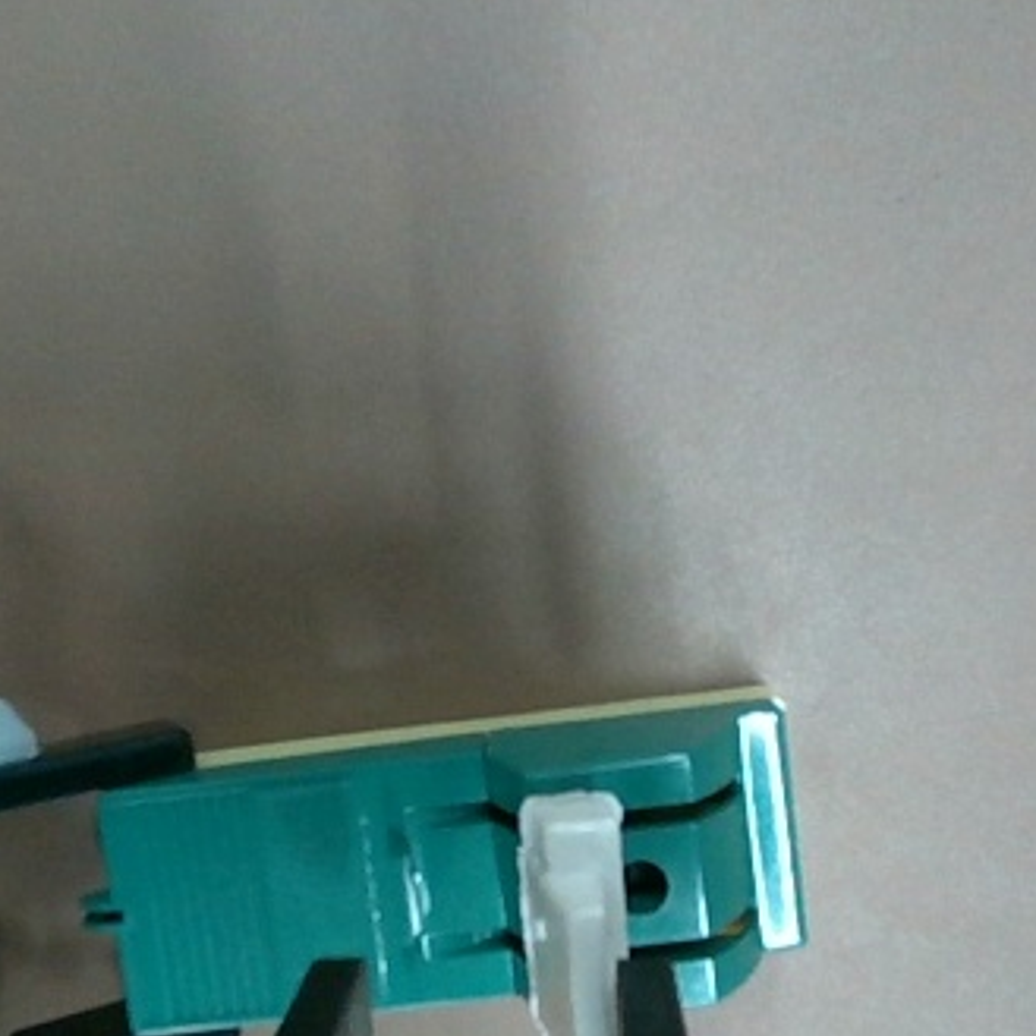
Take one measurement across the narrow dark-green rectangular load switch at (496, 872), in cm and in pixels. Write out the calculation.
True size ~ 12.3 cm
Edge pixels: (89, 921), (796, 837)
Apparent size = sqrt((796 - 89)**2 + (921 - 837)**2) = 712 px
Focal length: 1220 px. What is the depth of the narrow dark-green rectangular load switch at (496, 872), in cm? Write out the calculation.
Depth = focal length * true size / apparent size = 1220 * 12.3 / 712 = 21.1 cm
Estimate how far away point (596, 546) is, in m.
0.232
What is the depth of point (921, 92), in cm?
22.6
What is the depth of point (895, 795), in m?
0.236
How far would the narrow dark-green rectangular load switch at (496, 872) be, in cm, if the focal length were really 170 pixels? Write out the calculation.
Depth = focal length * true size / apparent size = 170 * 12.3 / 712 = 2.9 cm
